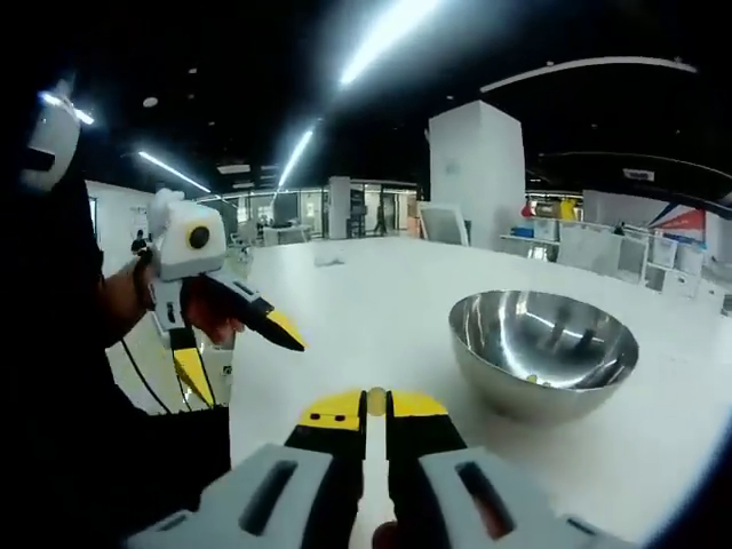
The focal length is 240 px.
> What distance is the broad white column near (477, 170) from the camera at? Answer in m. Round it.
2.69
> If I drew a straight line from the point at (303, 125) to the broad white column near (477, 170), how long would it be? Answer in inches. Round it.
121
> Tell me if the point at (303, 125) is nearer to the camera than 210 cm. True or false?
false
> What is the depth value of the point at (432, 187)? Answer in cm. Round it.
345
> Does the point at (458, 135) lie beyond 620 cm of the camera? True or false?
false
